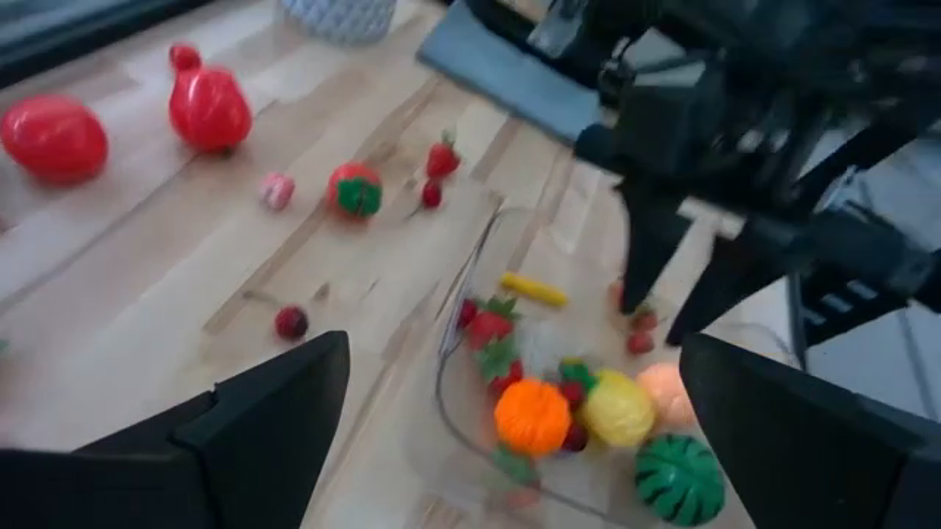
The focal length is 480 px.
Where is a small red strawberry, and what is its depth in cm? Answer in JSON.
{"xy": [443, 163], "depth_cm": 45.5}
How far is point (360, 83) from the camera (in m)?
0.504
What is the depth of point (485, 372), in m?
0.359
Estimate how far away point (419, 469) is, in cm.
31.3
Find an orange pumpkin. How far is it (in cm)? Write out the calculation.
Position in the image: (531, 413)
Edges: (498, 404), (567, 430)
Span in pixels = √((567 - 498)² + (430 - 404)²) = 74 px
Real span ≈ 4.9 cm
Distance from the camera = focal length · real span / span in pixels = 480 · 4.9 / 74 = 31.8 cm
